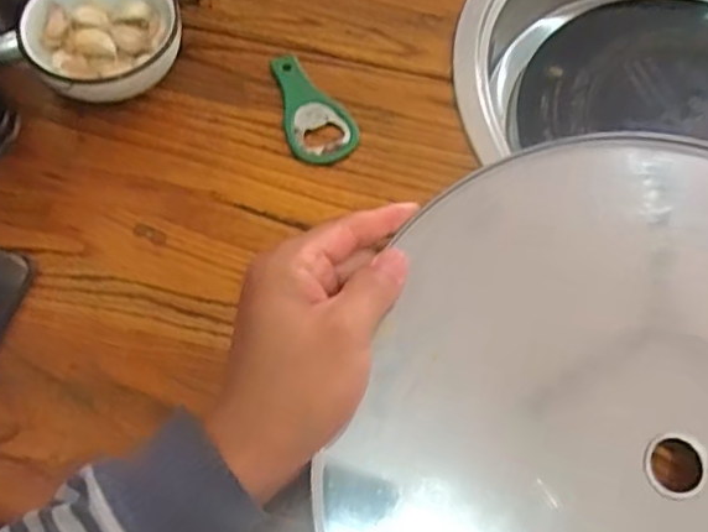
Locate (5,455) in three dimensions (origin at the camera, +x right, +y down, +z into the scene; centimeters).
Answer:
(-17.9, 9.8, 36.3)

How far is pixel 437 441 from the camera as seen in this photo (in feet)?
1.87

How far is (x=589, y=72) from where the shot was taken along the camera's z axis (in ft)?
1.87

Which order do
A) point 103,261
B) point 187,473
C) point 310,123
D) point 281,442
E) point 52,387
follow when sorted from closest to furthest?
point 281,442 → point 187,473 → point 52,387 → point 103,261 → point 310,123

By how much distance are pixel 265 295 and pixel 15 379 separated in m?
0.16

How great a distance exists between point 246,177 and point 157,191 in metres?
0.06

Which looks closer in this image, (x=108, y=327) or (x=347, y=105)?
(x=108, y=327)

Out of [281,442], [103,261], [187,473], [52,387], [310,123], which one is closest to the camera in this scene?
[281,442]

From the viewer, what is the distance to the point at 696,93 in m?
0.56

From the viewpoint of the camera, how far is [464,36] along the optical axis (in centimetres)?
51.1

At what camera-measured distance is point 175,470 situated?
338 millimetres

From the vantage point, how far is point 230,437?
0.30 metres

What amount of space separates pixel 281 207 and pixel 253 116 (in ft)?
0.24

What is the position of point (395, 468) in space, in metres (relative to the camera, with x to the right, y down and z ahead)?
(0.032, 0.158, 0.553)

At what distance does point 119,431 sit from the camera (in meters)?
0.38

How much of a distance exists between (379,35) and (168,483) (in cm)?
34.2

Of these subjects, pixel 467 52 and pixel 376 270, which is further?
pixel 467 52

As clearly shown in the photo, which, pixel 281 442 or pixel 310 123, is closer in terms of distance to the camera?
pixel 281 442

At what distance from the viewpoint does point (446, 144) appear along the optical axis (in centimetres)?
47.0

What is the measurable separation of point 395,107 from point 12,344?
280 mm

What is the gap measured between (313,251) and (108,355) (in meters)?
0.14

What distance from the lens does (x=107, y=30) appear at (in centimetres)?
46.3

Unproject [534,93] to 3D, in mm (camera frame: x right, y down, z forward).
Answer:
(142, -136, 559)
